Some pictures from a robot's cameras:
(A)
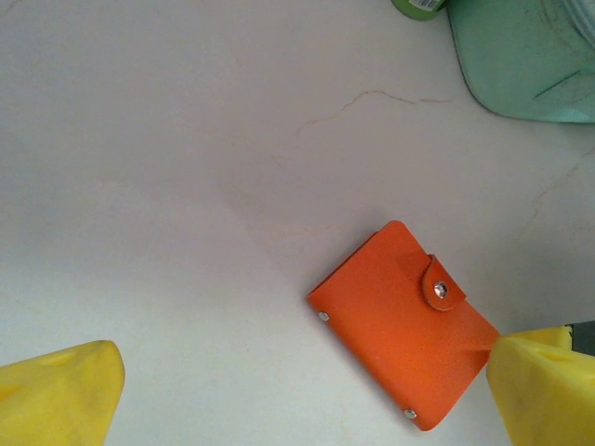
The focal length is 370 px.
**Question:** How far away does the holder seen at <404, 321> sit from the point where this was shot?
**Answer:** around 21.1 cm

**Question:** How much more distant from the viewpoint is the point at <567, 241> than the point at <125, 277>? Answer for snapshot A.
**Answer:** around 8.2 cm

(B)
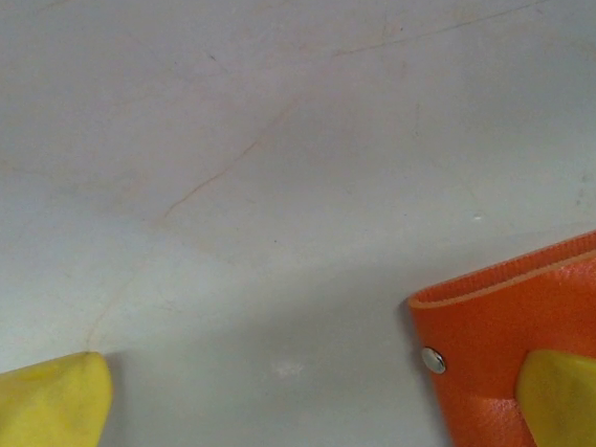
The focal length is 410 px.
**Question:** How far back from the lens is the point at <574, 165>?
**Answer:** around 9.1 cm

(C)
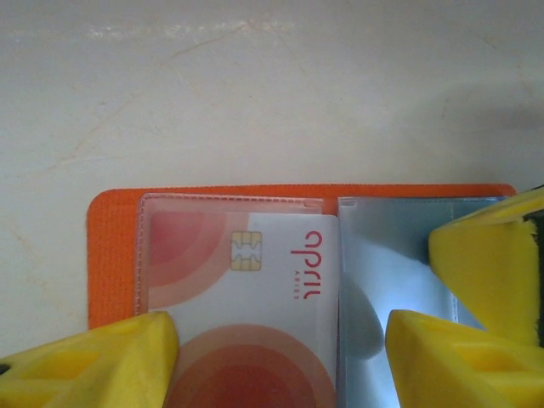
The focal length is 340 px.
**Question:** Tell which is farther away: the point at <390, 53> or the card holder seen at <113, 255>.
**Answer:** the point at <390, 53>

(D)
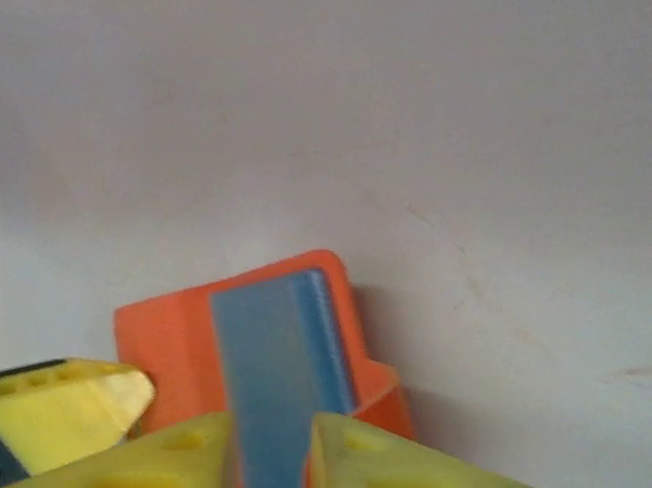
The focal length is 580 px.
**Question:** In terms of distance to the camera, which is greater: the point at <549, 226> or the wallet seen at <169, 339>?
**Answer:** the wallet seen at <169, 339>

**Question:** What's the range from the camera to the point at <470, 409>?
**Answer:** around 15.5 cm

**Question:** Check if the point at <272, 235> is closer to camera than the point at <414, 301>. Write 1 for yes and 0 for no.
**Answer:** 0

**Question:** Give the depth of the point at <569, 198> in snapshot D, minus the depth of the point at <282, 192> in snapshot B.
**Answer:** 4.3 cm

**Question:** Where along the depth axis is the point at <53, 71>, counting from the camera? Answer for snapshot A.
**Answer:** around 20.8 cm

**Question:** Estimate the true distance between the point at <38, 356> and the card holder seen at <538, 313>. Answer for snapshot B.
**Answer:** around 11.6 cm

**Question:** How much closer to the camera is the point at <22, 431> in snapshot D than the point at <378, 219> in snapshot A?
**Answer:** 3.6 cm

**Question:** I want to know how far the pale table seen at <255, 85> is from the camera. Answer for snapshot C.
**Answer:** around 10.3 cm

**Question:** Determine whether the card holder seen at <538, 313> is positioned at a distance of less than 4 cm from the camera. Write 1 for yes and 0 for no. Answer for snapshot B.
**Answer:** 0

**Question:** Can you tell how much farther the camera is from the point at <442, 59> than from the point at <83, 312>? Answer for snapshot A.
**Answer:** around 9.7 cm

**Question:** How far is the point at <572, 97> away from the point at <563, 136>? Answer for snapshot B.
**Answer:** around 0.8 cm

